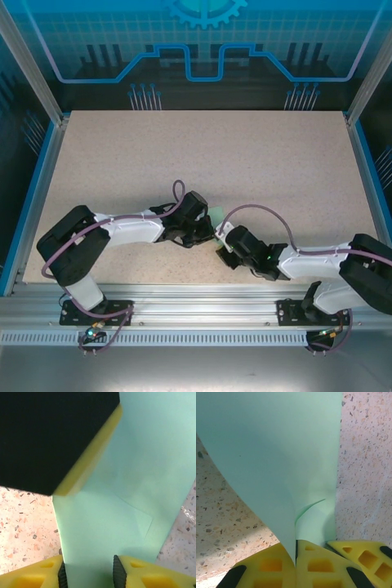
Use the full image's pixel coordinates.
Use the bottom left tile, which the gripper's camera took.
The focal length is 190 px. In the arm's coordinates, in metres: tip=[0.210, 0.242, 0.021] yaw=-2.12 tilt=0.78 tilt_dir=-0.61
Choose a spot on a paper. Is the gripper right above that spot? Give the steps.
Paper: pixel (147, 472)
Where the gripper would land: (90, 564)
Error right in the image: about 0.037 m
Error up in the image: about 0.055 m
Image right, in the arm's axes = (cos(yaw), sin(yaw)) = (cos(-2.12), sin(-2.12)) = (-0.522, -0.853)
Image up, in the arm's axes = (-sin(yaw), cos(yaw)) = (0.853, -0.522)
Move = error right * image right + error up * image up = 0.037 * (-0.522, -0.853) + 0.055 * (0.853, -0.522) = (0.028, -0.060) m
New position = tip + move = (0.210, 0.242) + (0.028, -0.060) = (0.238, 0.182) m
Length of the move = sqrt(0.028^2 + (-0.060)^2) = 0.066 m
Lined up (within 0.02 m)? 0.066 >= 0.02, so no
